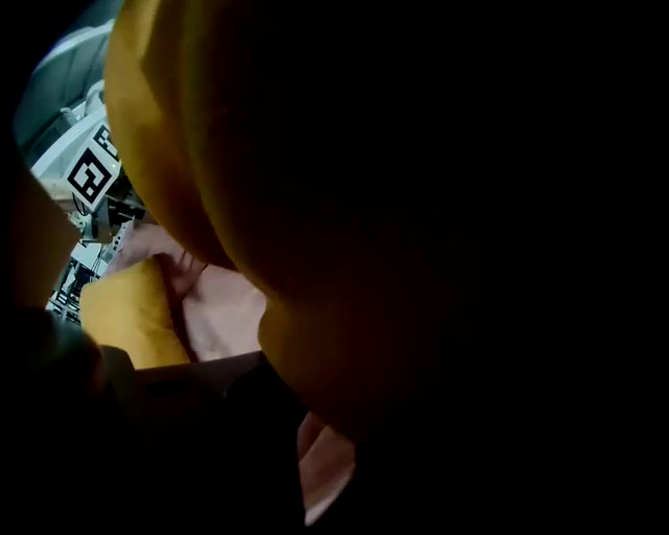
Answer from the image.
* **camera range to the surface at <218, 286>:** 299 mm
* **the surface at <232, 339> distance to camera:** 269 mm
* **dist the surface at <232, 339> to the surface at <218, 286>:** 118 mm
